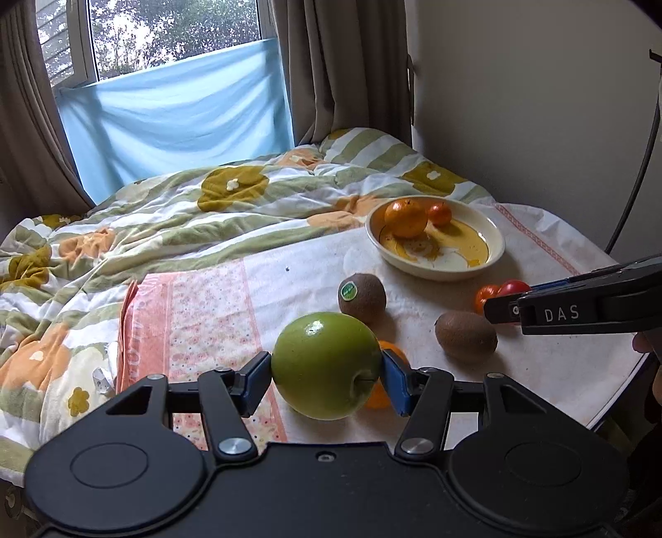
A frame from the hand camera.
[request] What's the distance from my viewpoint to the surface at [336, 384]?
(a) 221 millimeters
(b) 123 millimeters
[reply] b
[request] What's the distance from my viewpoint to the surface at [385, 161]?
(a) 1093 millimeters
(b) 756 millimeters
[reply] a
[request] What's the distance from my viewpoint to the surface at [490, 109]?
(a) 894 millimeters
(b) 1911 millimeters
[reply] a
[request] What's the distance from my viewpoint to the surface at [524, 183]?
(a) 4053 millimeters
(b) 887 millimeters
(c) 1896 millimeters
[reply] b
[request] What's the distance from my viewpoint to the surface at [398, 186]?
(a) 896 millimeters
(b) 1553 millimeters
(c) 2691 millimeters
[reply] a
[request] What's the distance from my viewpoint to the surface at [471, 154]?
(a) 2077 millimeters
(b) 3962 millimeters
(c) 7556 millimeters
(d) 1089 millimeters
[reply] d
